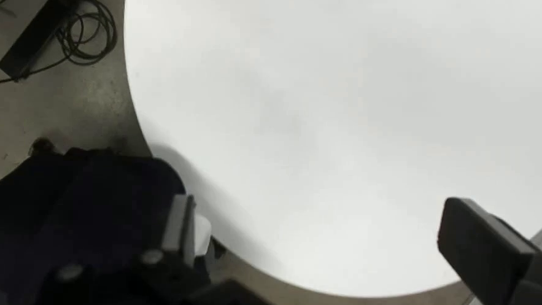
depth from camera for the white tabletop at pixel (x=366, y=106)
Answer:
80.0 centimetres
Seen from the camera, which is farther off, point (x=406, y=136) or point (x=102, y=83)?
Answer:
point (x=102, y=83)
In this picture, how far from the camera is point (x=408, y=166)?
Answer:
83.0 centimetres
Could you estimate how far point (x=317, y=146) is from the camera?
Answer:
79.4 centimetres
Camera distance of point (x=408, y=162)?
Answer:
82.9 centimetres
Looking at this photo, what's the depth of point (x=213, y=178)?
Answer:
76.6 centimetres
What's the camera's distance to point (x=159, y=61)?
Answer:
72.1 centimetres
